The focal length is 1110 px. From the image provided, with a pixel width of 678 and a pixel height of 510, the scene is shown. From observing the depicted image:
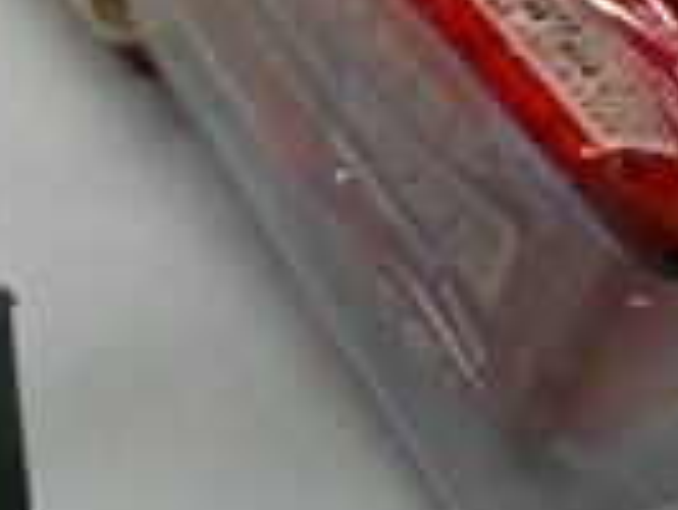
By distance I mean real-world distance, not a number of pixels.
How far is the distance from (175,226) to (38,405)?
3.8cm

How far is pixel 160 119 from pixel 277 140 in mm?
58

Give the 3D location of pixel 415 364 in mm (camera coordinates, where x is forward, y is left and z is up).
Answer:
(127, -9, -13)

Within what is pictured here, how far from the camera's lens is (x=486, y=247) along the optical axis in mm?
105

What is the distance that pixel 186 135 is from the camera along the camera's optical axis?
0.188 m

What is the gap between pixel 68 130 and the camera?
18.8 centimetres

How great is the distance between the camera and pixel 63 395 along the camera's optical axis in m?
0.150

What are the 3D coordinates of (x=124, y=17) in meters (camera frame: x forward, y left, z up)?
(0.176, 0.034, 0.037)

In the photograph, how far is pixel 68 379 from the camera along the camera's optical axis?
151 millimetres

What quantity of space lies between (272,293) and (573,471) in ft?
0.197

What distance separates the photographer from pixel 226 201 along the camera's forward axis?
0.177 m

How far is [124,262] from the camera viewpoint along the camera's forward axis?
0.167 metres

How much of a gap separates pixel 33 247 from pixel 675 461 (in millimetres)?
98

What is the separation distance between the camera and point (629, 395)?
0.348 feet

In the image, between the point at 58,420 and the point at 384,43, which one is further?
the point at 58,420

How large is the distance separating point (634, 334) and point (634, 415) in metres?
0.017

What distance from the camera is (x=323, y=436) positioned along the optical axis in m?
0.146

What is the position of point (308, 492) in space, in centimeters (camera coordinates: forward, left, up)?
(14.0, 0.4, -3.0)

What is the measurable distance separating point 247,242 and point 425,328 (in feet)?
0.182
